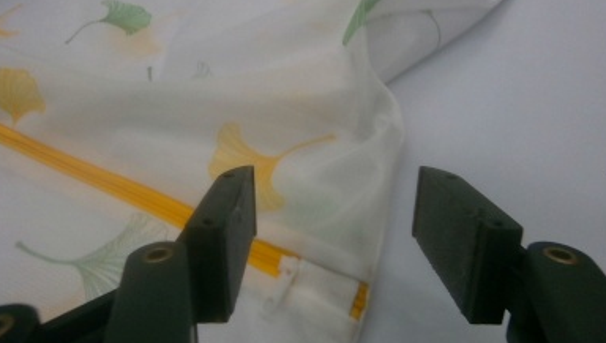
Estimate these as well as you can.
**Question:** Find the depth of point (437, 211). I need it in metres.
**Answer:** 0.088 m

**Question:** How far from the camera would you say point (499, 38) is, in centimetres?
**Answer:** 21.7 cm

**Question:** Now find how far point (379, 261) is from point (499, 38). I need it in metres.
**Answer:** 0.171 m

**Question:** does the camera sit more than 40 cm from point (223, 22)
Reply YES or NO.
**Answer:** NO

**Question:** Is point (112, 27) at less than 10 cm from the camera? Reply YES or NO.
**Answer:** NO

